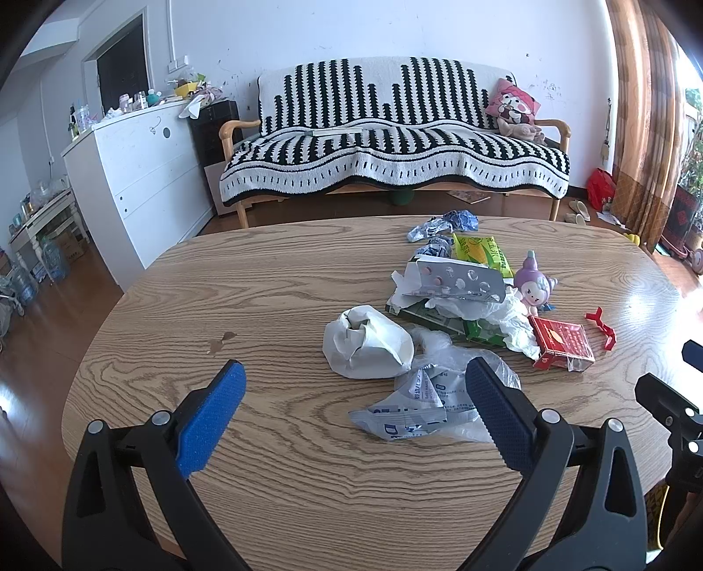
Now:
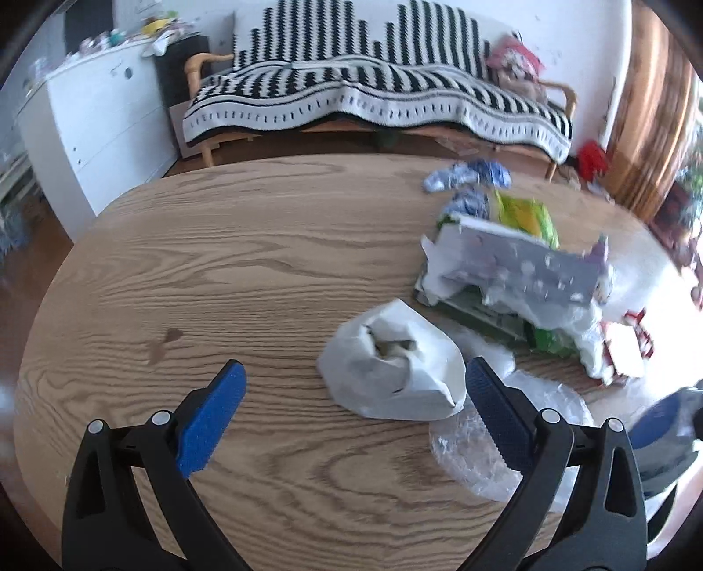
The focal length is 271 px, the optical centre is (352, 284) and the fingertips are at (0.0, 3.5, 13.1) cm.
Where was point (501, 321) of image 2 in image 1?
[448, 322]
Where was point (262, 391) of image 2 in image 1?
[286, 365]
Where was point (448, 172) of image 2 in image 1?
[427, 225]
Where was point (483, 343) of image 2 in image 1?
[427, 332]
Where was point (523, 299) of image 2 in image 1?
[453, 302]
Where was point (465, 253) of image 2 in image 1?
[422, 280]
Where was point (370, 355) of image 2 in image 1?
[345, 328]
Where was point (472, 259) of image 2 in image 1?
[426, 283]
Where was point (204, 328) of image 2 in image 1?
[251, 331]
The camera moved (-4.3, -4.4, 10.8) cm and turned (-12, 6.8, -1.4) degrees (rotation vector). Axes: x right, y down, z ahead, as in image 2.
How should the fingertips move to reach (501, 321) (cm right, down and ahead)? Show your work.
Match in image 1: (448, 322)
Lens distortion: too large to triangulate
Depth ~ 17.7 cm
Right of the camera ~ 11.0 cm
Down from the camera ~ 2.7 cm
Offset = (right, down, depth) - fingertips = (11.0, 2.7, 17.7) - (0.0, 3.5, 13.1) = (11.0, -0.8, 4.6) cm
Would the fingertips close on that exact spot? no
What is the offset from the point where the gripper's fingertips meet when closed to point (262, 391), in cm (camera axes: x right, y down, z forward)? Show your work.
Match in image 1: (286, 365)
Lens distortion: small
Corrected for the turn = (286, 365) rotated by (12, -6.8, 1.4) degrees = (253, 306)
Disparity in y = 306 - 391 = -85 px
Pixels from centre = 306 - 284 = 22 px
Depth = (focal length * move down - pixels from centre * move ahead) / disparity = (271 * (-4.4) - 22 * 10.8) / (-85) = (-1192.4 - 237.6) / (-85) = -1430 / (-85) = 16.8 cm
Right of the camera ~ -6.2 cm
Down from the camera ~ 7.3 cm
Offset = (right, down, depth) - fingertips = (-6.2, 7.3, 16.8) - (0.0, 3.5, 13.1) = (-6.2, 3.8, 3.7) cm
Would the fingertips close on that exact spot? no
